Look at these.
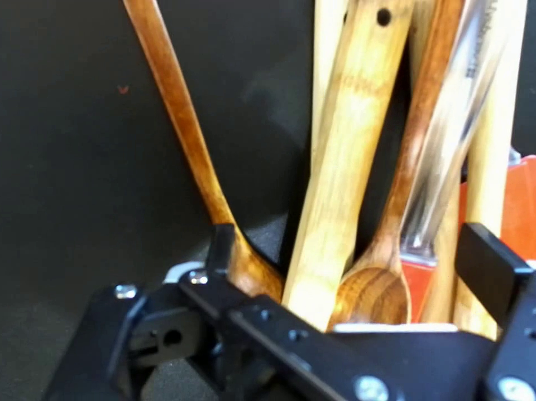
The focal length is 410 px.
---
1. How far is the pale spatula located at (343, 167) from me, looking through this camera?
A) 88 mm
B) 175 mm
B
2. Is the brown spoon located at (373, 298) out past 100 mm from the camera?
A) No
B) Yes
B
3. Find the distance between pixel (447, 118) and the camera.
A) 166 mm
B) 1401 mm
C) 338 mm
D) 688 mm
A
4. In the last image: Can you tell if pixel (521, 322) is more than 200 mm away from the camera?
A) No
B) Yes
A
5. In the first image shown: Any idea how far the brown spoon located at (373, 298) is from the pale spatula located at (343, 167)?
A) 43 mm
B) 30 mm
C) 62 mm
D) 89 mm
C
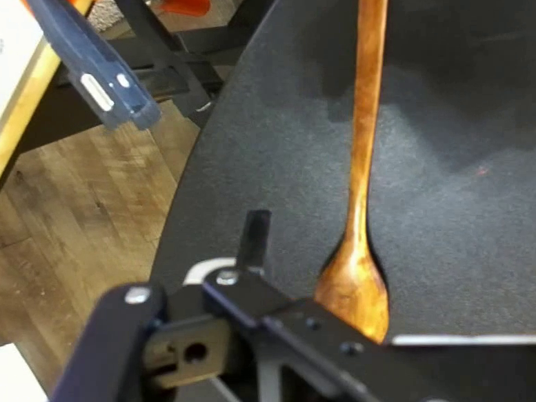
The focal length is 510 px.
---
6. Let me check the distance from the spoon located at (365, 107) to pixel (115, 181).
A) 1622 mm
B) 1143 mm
B
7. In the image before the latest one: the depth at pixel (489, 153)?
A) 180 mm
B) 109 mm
A
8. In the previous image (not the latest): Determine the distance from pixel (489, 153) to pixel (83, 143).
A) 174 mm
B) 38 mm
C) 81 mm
A
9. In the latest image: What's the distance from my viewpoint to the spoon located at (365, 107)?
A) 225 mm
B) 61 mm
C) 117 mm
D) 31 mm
A
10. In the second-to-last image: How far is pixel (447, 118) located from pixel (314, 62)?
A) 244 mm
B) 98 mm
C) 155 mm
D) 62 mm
D
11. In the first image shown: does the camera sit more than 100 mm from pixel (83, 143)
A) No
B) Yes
B
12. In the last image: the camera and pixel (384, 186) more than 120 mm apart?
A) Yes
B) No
A
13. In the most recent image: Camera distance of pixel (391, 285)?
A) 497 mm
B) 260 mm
B
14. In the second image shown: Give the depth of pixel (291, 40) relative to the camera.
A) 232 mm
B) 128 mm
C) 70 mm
A
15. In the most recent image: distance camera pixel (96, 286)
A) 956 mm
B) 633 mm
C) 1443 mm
C
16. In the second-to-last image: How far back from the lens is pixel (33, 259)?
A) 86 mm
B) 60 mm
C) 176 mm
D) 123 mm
C
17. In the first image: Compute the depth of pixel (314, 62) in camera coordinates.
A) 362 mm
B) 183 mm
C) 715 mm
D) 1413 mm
B
